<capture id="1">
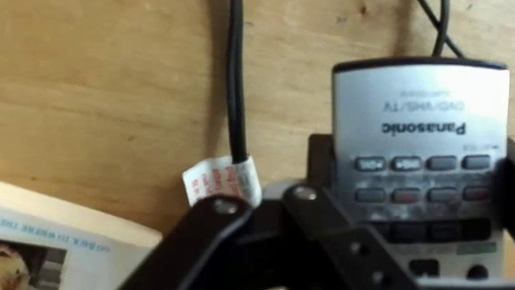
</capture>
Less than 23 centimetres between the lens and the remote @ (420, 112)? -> Yep
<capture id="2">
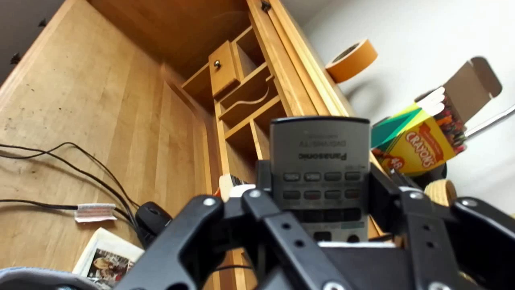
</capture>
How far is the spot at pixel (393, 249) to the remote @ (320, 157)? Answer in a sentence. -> The direct distance between the spot at pixel (393, 249) and the remote @ (320, 157) works out to 6.0 centimetres.
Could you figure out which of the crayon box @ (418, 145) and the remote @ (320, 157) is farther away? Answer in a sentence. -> Looking at the crayon box @ (418, 145) and the remote @ (320, 157), the one further back is the crayon box.
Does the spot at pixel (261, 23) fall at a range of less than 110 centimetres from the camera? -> Yep
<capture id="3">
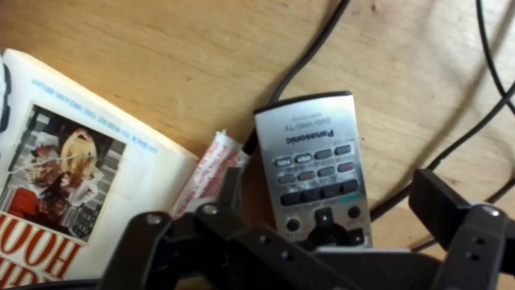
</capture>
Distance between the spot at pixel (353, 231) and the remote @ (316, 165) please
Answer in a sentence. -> The estimated distance from the remote @ (316, 165) to the spot at pixel (353, 231) is 4.1 centimetres.
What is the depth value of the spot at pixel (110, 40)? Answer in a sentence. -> The range from the camera to the spot at pixel (110, 40) is 17.1 centimetres.
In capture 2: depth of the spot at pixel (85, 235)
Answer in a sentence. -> The spot at pixel (85, 235) has a depth from the camera of 46.4 centimetres.
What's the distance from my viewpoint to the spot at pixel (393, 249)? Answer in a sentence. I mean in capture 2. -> The spot at pixel (393, 249) has a depth from the camera of 9.4 centimetres.
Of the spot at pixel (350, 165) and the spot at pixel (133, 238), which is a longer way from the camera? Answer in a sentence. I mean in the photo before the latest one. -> Of the pair the spot at pixel (350, 165) and the spot at pixel (133, 238), the one farther out is the spot at pixel (133, 238).
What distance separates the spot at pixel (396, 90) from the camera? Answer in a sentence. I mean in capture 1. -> Looking through the camera, the spot at pixel (396, 90) is about 14.1 centimetres away.
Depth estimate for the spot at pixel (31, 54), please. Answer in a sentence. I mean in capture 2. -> The distance between the lens and the spot at pixel (31, 54) is 57.6 centimetres.
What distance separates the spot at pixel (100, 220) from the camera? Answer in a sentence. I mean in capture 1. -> The distance between the camera and the spot at pixel (100, 220) comes out to 22.1 centimetres.
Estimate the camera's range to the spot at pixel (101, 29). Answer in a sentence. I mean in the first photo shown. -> The spot at pixel (101, 29) has a depth from the camera of 20.2 centimetres.
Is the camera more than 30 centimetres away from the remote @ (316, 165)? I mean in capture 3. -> Nope
